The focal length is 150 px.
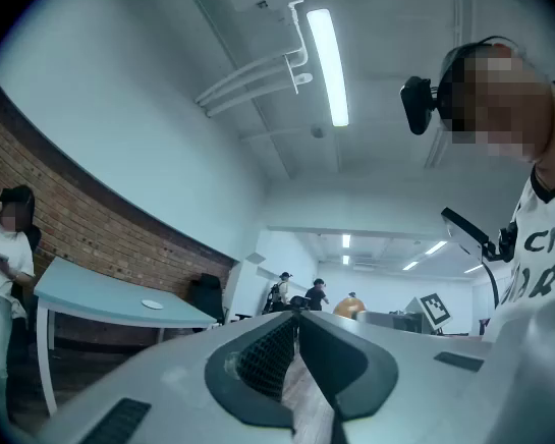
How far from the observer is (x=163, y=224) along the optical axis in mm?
1496

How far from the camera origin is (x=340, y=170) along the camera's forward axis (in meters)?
2.62

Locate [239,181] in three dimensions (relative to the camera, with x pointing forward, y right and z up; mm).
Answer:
(2413, -597, 640)

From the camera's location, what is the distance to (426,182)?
74.10 inches

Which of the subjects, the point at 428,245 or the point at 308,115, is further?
the point at 428,245

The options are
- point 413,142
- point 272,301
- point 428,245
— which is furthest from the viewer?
point 428,245

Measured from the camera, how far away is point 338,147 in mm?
2158

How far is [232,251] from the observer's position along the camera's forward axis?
2.29m

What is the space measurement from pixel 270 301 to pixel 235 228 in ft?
5.72

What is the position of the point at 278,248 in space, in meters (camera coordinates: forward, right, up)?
(3.569, 0.020, -0.632)

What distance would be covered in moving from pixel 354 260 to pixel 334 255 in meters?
0.88

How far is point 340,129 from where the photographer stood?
2.07 m

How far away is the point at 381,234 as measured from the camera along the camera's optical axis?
6.368 feet

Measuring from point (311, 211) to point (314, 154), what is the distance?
1.02 meters

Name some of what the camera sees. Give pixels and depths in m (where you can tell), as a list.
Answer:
- orange fruit (349, 307): 0.205 m
- plate (153, 304)

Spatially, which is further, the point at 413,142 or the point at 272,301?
the point at 272,301

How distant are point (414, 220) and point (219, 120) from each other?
10.121 ft

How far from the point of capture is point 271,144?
2.36 metres
